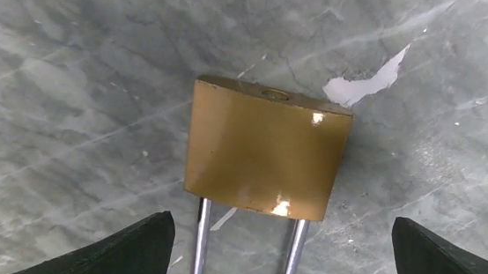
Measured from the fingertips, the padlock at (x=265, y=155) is 3 cm away.
